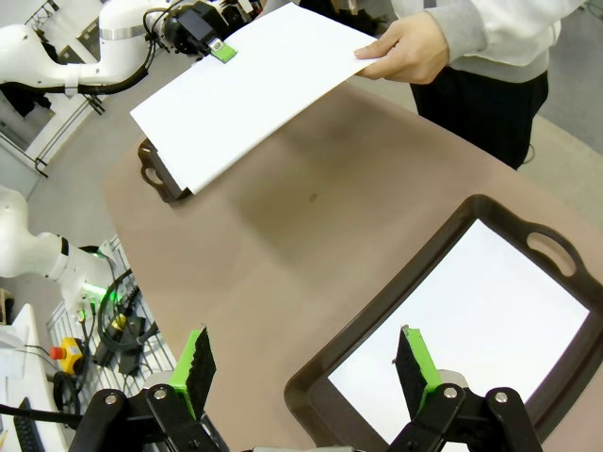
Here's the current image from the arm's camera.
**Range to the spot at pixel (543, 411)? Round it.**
29 centimeters

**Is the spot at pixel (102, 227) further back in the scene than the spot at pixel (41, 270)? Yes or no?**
Yes

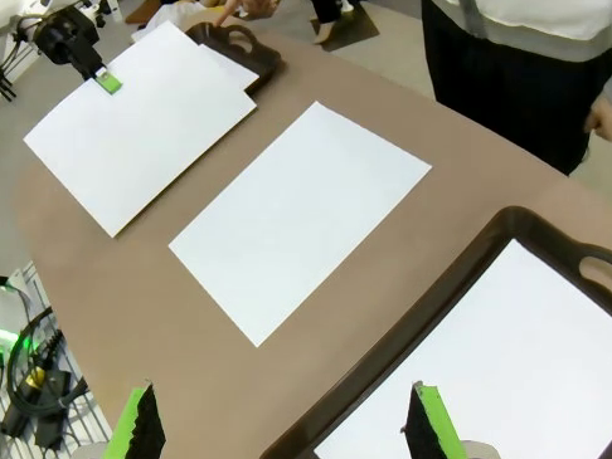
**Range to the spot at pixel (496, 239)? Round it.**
45 centimeters

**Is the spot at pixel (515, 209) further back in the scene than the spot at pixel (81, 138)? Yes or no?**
No

